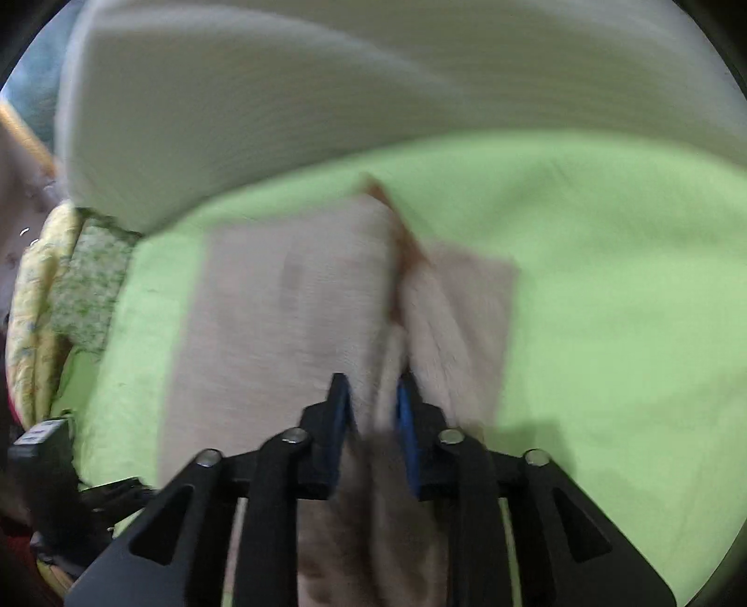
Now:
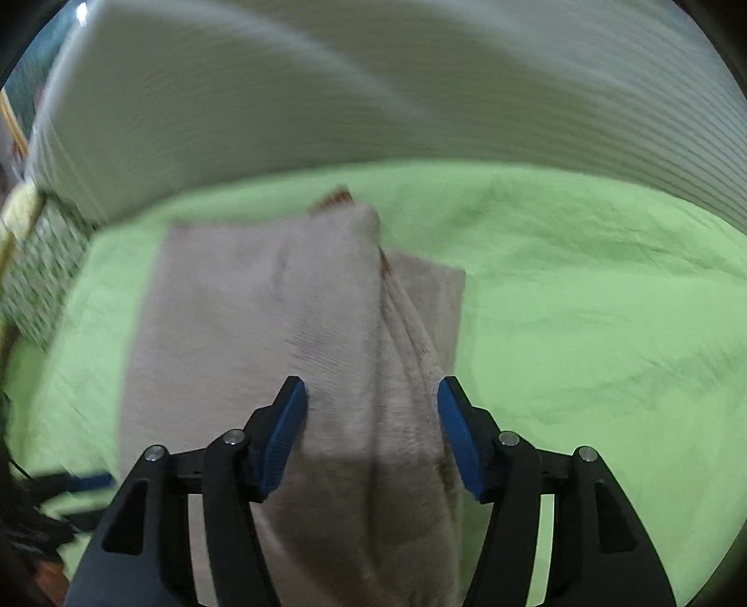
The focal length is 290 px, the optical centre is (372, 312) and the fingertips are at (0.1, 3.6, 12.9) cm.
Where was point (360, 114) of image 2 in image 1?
[383, 95]
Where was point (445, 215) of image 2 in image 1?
[494, 199]
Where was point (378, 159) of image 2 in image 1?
[412, 140]
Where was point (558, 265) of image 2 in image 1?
[621, 254]
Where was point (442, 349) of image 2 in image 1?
[488, 356]
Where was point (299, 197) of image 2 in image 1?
[330, 190]
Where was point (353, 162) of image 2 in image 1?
[385, 147]
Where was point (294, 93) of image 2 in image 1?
[307, 82]
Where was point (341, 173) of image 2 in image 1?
[372, 160]
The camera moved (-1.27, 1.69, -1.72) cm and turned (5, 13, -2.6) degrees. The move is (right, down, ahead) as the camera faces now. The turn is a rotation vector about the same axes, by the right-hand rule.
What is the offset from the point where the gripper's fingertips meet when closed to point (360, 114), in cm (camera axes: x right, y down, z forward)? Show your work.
Same point in image 1: (383, 95)
Lens distortion: too large to triangulate
Depth by eye: about 17.6 cm
Right of the camera: about -0.8 cm
Down from the camera: about -14.5 cm
Offset = (right, down, depth) - fingertips = (-0.8, -14.5, 17.6) - (0.1, 3.6, 12.9) = (-0.9, -18.1, 4.7) cm
Is that point where the fingertips would close? no
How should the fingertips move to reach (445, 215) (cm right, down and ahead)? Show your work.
Same point in image 1: (494, 199)
Lens distortion: too large to triangulate
Depth by eye: about 19.2 cm
Right of the camera: about 5.2 cm
Down from the camera: about -6.9 cm
Offset = (right, down, depth) - fingertips = (5.2, -6.9, 19.2) - (0.1, 3.6, 12.9) = (5.1, -10.5, 6.3) cm
Is that point where the fingertips would close? no
